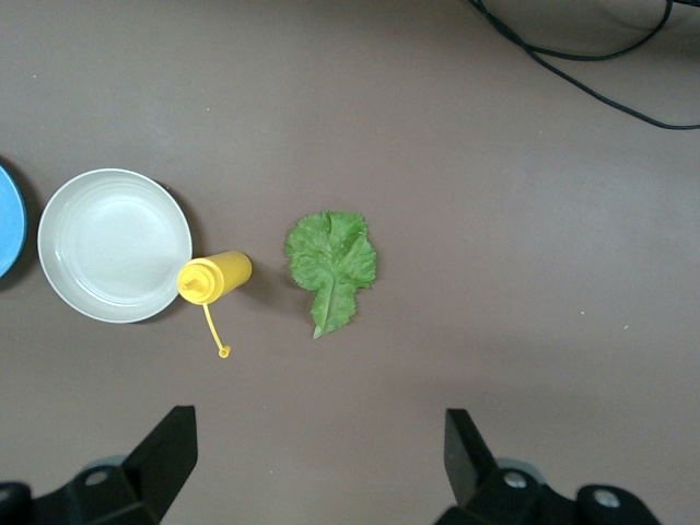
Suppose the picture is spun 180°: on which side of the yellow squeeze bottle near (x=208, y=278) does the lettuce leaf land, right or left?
left

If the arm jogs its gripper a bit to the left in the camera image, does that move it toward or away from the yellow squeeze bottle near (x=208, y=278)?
toward

